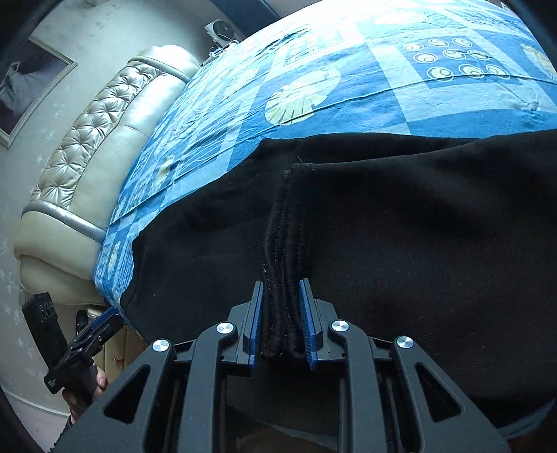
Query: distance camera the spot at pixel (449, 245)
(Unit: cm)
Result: 9.4
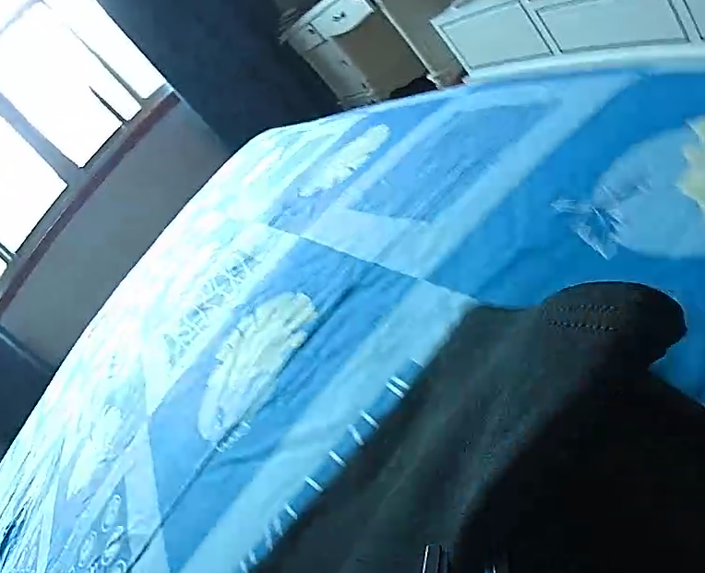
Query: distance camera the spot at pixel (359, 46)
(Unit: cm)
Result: 244.0
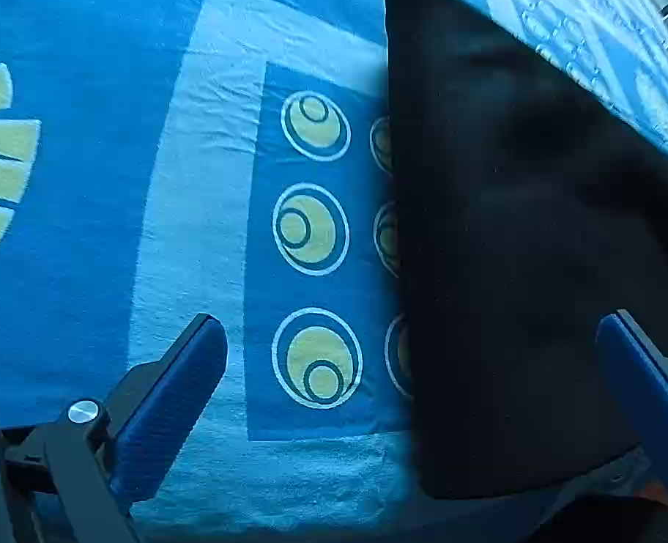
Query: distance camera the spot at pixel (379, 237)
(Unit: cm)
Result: 19.0
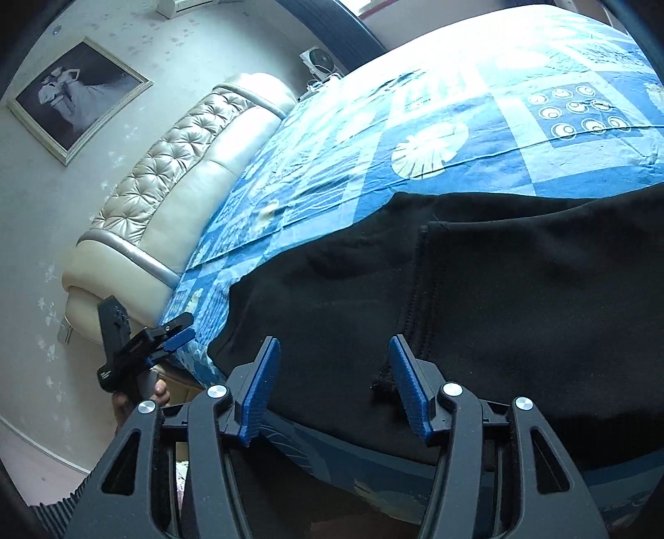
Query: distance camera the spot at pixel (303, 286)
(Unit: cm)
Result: 30.2
